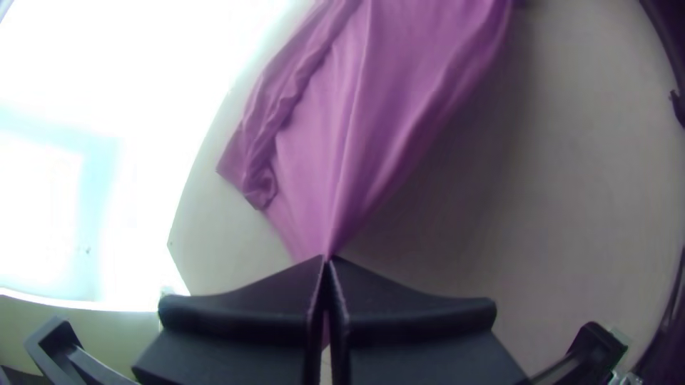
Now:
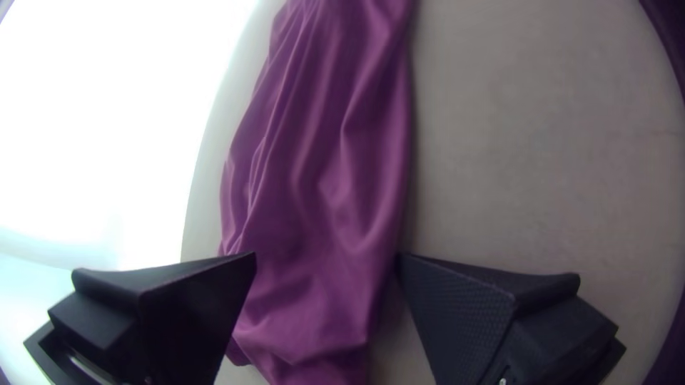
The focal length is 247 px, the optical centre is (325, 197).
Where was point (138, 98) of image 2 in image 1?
[200, 13]
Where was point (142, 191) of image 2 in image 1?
[180, 91]
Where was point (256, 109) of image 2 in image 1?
[324, 55]
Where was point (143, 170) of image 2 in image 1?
[187, 74]
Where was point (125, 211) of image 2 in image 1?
[160, 105]
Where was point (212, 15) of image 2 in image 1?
out of view
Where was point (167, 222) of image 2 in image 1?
[193, 123]
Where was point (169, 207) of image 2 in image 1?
[199, 110]
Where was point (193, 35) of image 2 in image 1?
out of view
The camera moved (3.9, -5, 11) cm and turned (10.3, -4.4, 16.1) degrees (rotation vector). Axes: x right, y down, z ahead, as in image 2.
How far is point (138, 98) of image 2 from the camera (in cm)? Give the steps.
Match in image 1: (200, 13)
Lens distortion: too large to triangulate
Depth by eye ~ 37.4 cm
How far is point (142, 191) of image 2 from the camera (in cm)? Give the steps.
Match in image 1: (180, 91)
Lens distortion: too large to triangulate
Depth by eye ~ 41.6 cm
